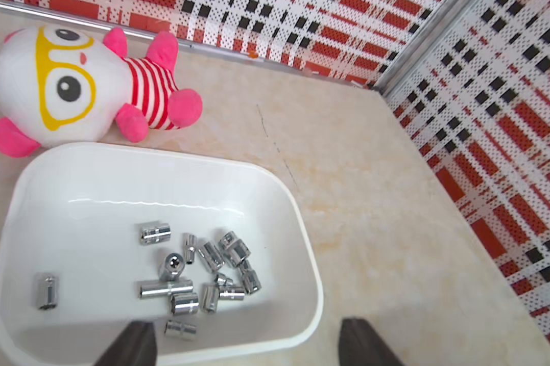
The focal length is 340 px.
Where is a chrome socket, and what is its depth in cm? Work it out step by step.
Position in the image: (149, 288)
Endpoints: (138, 290), (192, 285)
Apparent span = sqrt((192 - 138)**2 + (290 - 285)**2) = 54 px
Actual span ~ 4.8 cm
Depth = focal length * actual span / apparent span = 340 * 4.8 / 54 = 30.2 cm
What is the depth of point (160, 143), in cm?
41.7
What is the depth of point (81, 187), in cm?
31.5
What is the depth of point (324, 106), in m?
0.647
